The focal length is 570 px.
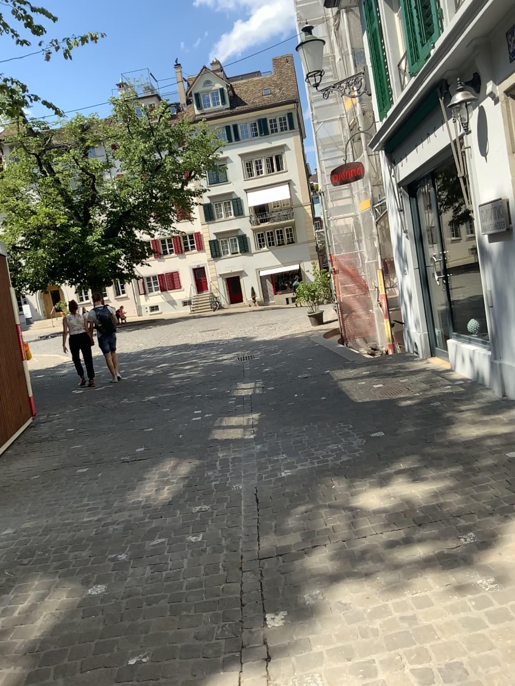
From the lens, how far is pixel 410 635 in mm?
2172

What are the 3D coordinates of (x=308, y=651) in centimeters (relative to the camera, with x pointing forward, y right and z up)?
(220, 19, -119)

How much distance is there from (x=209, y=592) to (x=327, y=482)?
4.53 ft

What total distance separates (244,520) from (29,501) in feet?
6.12

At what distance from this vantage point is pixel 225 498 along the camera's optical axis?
3.98 m

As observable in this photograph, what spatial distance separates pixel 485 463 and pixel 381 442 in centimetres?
102

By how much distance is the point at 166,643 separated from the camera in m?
2.42

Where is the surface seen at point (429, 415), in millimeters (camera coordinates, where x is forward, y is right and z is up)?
(4996, 1487, -648)

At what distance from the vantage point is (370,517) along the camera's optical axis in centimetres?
325

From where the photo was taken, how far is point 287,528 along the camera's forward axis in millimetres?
3348

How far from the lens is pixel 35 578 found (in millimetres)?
3166

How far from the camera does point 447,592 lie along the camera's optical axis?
7.82 feet

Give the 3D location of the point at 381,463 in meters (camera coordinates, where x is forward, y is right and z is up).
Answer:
(4.08, 0.87, -0.87)

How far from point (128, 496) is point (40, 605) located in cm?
141

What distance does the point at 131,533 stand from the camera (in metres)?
3.60

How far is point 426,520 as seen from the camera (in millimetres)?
3074
